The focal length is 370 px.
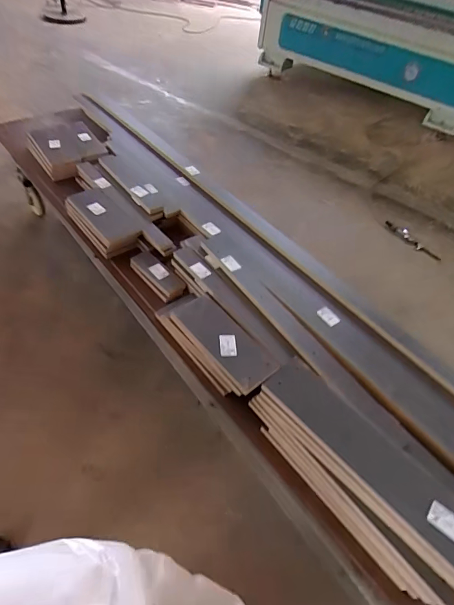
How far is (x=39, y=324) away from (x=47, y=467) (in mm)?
585

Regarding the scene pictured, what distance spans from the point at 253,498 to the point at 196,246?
0.773 metres

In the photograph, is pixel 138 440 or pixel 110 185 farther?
pixel 110 185

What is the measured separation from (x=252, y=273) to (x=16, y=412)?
35.62 inches

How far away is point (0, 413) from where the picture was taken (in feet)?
4.069

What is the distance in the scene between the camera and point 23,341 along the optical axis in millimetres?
1434

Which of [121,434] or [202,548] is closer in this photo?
[202,548]

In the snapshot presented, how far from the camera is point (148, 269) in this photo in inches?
47.14

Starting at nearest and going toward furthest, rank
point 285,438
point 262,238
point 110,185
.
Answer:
point 285,438 → point 262,238 → point 110,185

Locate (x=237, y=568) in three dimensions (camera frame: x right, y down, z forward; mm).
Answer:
(26, 695, 976)

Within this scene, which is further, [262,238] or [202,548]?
[262,238]

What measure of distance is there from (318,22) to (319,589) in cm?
278.5

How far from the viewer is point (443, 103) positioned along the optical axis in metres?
2.284

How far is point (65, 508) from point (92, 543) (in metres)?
0.444

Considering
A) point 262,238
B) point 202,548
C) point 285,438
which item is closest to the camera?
point 285,438

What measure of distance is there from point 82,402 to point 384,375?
95.8 cm

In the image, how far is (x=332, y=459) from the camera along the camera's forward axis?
2.455ft

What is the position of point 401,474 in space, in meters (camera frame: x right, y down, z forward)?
(0.347, 0.342, 0.742)

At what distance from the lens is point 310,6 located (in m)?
2.227

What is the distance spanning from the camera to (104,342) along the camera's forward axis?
55.51 inches

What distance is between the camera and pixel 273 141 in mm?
2479

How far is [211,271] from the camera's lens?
1.173 metres

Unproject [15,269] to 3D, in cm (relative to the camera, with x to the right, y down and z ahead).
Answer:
(-94.8, -14.7, 167.6)
